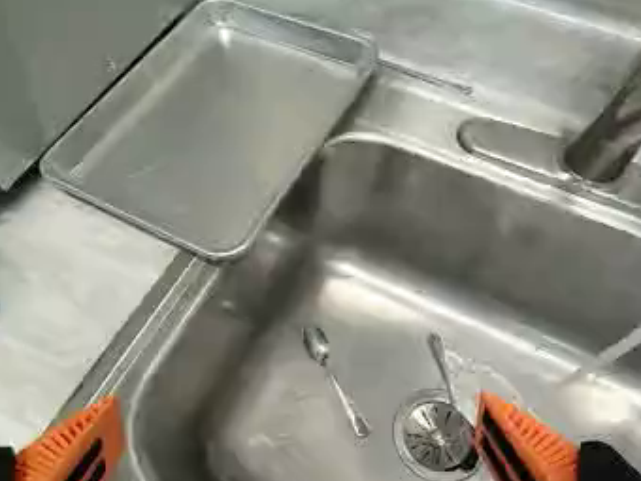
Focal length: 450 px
**Question:** How much farther than pixel <78, 327> is pixel <425, 270> from the camera, in m?
**Answer:** I'd say 0.228 m.

**Question:** How much farther than pixel <153, 304> is pixel <108, 102> from the camera, in m?
**Answer:** I'd say 0.097 m.

**Question:** Roughly how far is the shallow metal tray near <213, 121> from pixel <425, 270> in the actual scene, in m?
**Answer:** 0.324 m

**Question:** Looking at this photo, what's the depth of the shallow metal tray near <213, 121>, in m?
**Answer:** I'd estimate 0.525 m.

**Question:** Given 0.9 m, is pixel <443, 14> nearer the camera than that?
**Answer:** yes

**Question:** Could you work out the distance between pixel <443, 14> and pixel <108, 102>, in m?
**Answer:** Approximately 0.370 m.

**Question:** How far away from the viewer does pixel <302, 234> sit, in m?
**Answer:** Maybe 0.553 m.

**Question:** Checking: how far is pixel <602, 327> from my camera right now, in m?
**Answer:** Pixel <602, 327> sits about 0.540 m away.

